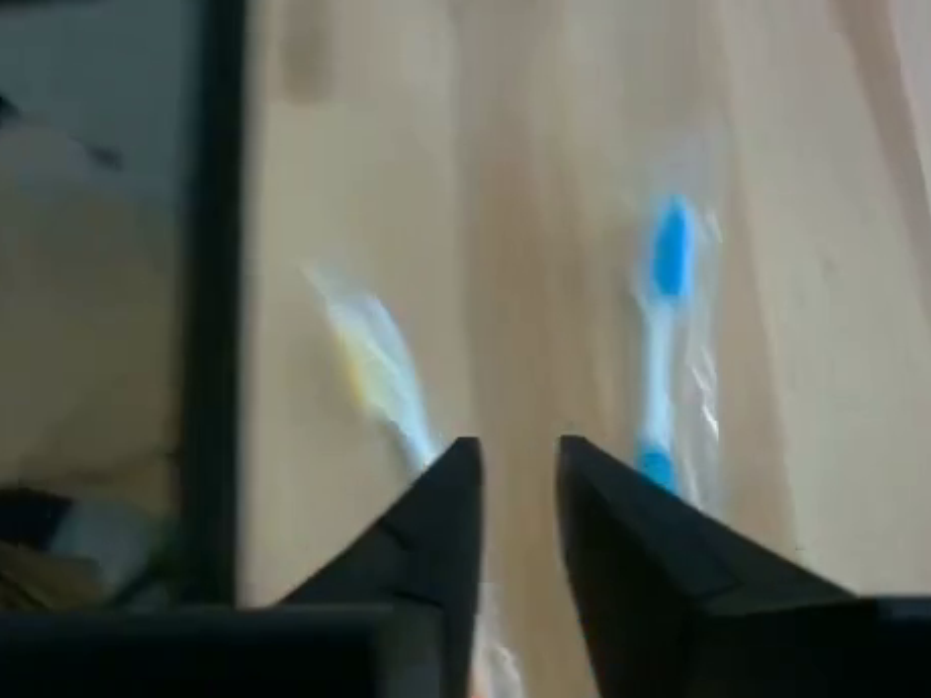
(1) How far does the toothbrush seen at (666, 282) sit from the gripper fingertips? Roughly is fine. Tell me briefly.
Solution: The distance from the fingertips to the toothbrush seen at (666, 282) is 9 cm.
